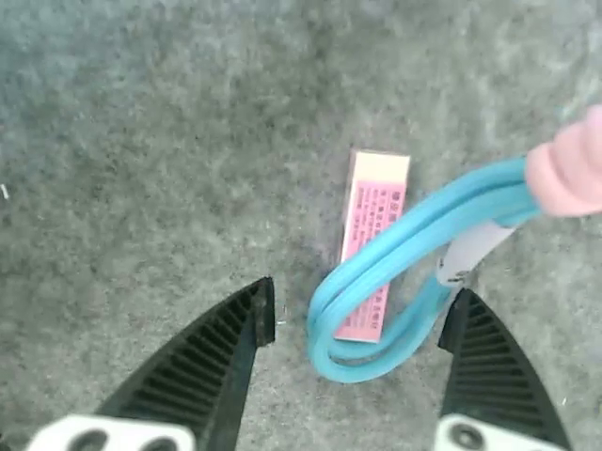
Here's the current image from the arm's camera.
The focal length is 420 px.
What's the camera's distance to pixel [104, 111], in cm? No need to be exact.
approximately 13cm

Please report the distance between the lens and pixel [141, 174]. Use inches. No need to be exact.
approximately 5in

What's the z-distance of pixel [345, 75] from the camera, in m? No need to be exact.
approximately 0.13m

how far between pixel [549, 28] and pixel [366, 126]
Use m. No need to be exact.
approximately 0.06m

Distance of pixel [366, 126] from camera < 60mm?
no

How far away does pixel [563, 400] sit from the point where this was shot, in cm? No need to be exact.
approximately 16cm

